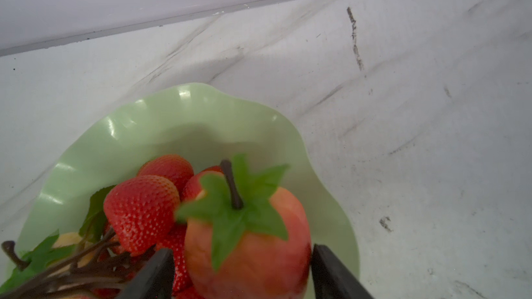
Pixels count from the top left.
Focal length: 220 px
Which way should the end effector shift to line up with the strawberry at (141,203), left or right?
Answer: left
Distance of the fruit bowl at (189,120) from the lens? I need it in meters. Digits only.
Answer: 0.176
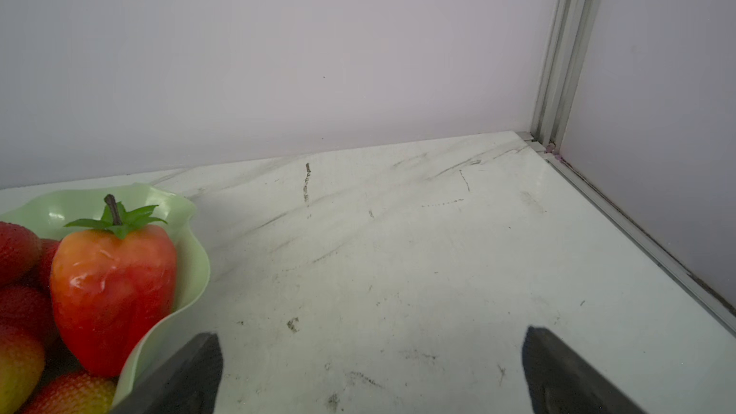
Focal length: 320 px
Which way should the end effector shift to line up with the strawberry at (72,401), left or right?
Answer: left
Distance of the fruit bowl at (62,206) from the lens? I need it in meters. Digits only.
Answer: 0.253
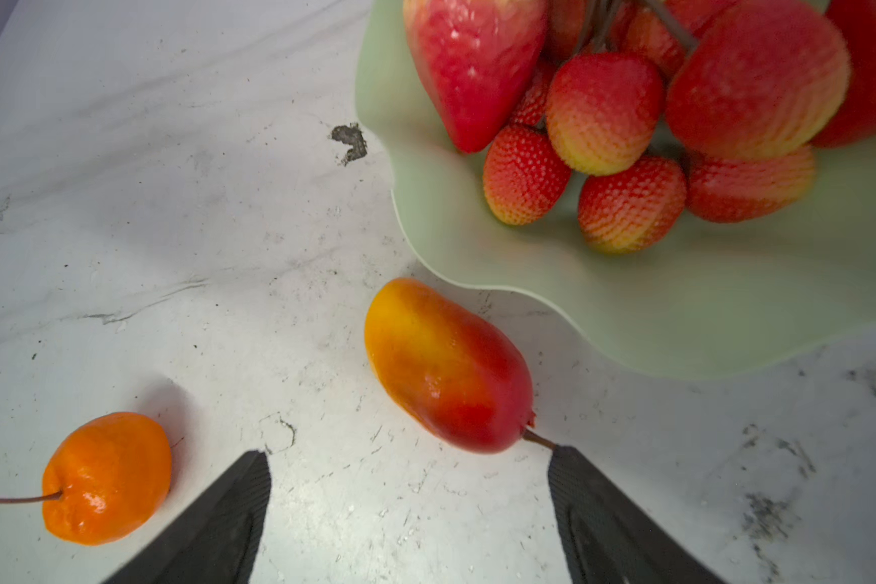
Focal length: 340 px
Which way should the end effector shift to line up with the pale green fruit bowl at (708,305), left or right?
Answer: right
Distance of the pale green fruit bowl at (708,305) from the lens? I need it in meters. Digits only.
Answer: 0.106
